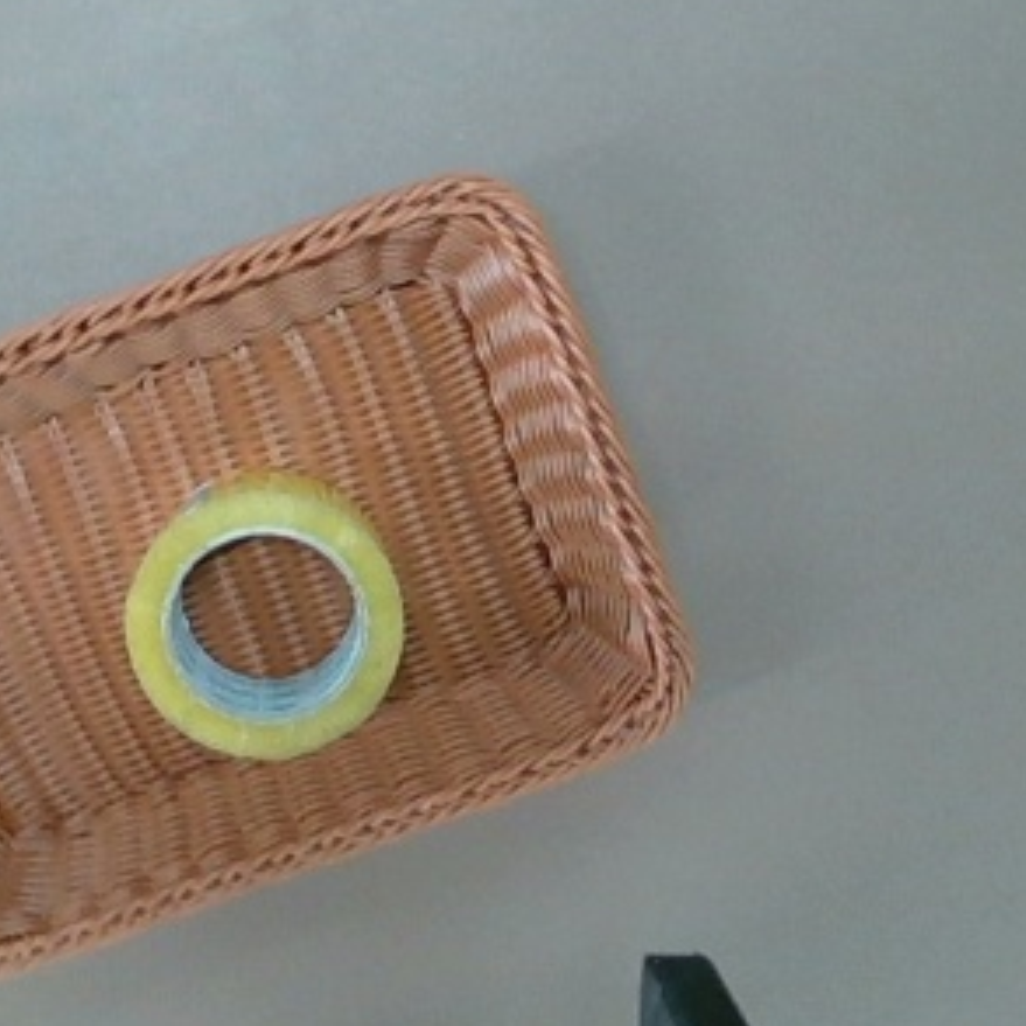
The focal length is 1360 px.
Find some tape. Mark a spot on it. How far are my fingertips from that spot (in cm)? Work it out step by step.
Where the fingertips would meet: pixel (244, 987), depth ≈ 16.4 cm
Tape: pixel (260, 719), depth ≈ 55.5 cm
Ahead = object depth − fingertip depth = 55.5 − 16.4 = 39.1 cm
Right of the fingertips ≈ -1.8 cm
Down from the fingertips ≈ 3.8 cm
Total distance = √(ahead² + right² + down²) = √(39.1² + (-1.8)² + 3.8²) = 39.3 cm
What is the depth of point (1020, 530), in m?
0.60
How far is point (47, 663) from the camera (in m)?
0.59
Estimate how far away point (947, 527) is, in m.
0.60
